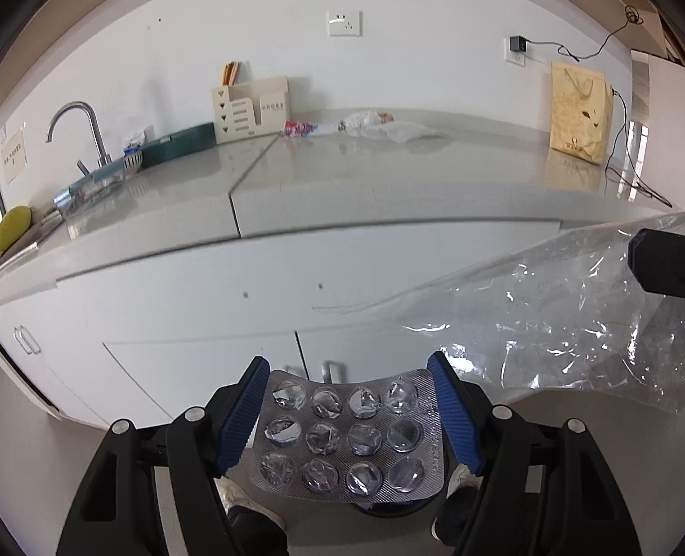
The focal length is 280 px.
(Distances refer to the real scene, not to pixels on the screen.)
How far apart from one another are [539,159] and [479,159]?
0.229 m

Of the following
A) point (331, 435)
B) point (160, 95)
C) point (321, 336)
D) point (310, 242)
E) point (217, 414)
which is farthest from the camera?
point (160, 95)

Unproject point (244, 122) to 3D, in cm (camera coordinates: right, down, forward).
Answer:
(-25.8, -41.0, 61.7)

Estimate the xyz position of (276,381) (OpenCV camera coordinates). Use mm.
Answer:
(-30, 46, 115)

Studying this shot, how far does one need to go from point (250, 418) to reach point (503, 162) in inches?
16.09

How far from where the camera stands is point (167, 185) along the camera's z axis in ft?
1.025

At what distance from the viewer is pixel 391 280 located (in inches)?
13.22

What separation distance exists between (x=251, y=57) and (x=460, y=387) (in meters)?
0.880

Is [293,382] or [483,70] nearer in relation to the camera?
[293,382]

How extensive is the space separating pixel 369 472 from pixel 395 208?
0.240 meters

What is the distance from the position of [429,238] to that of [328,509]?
758mm

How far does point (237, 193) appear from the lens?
0.242m

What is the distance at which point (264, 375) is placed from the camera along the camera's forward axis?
0.104 metres

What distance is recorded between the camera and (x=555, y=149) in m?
0.682

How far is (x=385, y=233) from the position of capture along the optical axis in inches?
11.47

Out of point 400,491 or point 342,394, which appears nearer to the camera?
point 400,491

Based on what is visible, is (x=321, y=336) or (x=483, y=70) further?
(x=483, y=70)

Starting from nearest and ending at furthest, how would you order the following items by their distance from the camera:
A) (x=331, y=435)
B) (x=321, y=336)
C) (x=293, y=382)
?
1. (x=331, y=435)
2. (x=293, y=382)
3. (x=321, y=336)

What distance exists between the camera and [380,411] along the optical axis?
103mm

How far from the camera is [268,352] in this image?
40.7cm

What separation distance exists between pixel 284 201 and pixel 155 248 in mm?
162

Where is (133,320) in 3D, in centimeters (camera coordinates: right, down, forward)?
(-31.7, 6.2, 33.0)

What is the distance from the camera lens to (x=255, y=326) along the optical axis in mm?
363
